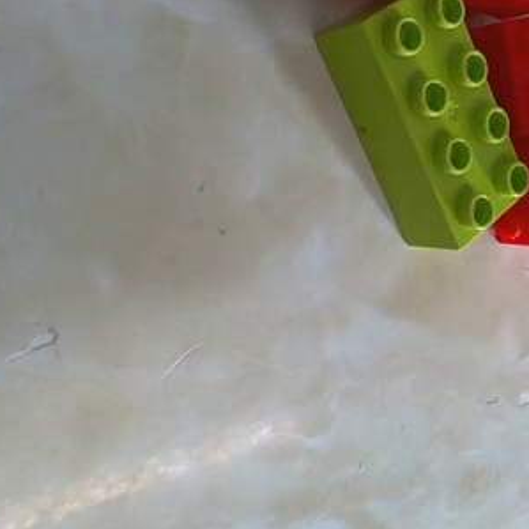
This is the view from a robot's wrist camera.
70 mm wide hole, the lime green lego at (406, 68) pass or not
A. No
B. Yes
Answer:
B.
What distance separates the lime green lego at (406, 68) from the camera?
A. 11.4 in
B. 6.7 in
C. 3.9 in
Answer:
B.
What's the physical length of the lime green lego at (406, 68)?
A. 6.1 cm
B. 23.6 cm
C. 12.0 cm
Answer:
A.
